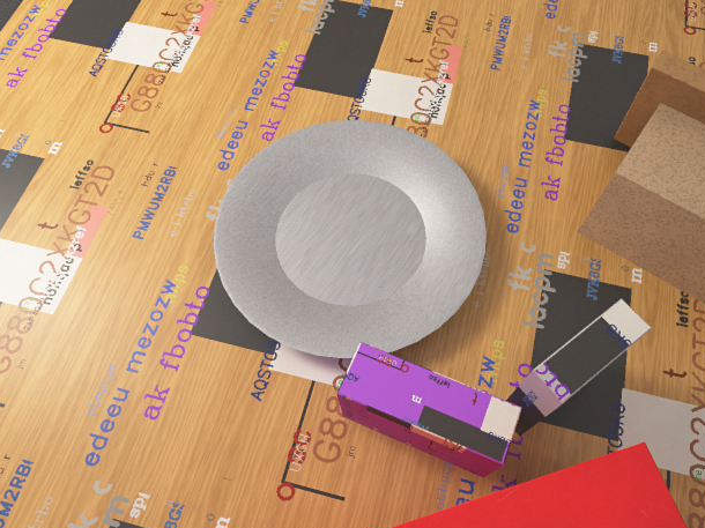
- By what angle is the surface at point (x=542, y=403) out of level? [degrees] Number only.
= 90
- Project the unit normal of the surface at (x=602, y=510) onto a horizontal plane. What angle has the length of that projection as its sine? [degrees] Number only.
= 0
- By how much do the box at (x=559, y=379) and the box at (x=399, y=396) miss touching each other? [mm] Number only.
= 7
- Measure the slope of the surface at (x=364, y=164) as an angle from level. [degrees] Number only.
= 21
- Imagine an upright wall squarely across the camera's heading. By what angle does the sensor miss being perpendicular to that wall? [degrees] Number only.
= 26
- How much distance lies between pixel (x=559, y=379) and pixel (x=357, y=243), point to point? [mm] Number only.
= 196
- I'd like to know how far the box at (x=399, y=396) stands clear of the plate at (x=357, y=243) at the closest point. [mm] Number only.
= 5
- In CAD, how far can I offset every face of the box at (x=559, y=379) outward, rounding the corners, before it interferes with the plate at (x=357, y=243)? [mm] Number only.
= 66
